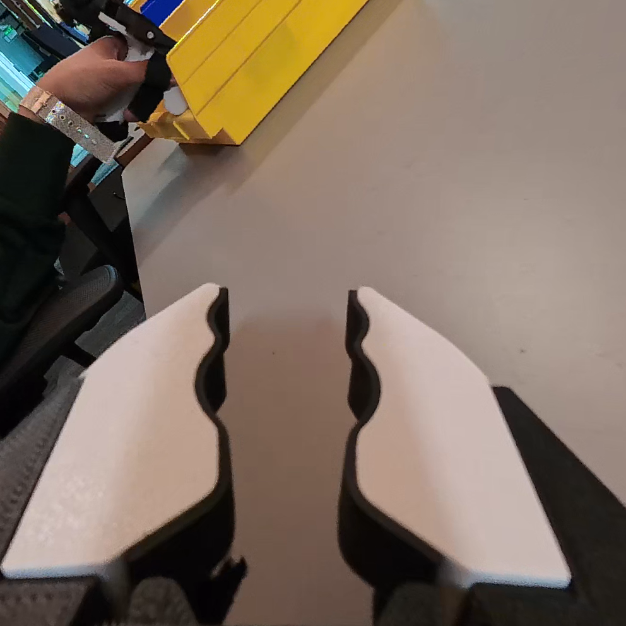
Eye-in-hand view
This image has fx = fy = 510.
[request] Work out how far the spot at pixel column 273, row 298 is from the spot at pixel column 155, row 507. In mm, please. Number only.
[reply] 237
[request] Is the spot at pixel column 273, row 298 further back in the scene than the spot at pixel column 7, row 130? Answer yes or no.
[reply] no
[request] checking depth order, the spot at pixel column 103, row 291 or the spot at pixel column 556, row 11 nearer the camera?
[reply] spot at pixel column 556, row 11
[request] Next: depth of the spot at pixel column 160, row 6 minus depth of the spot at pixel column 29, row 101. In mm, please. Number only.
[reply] 364
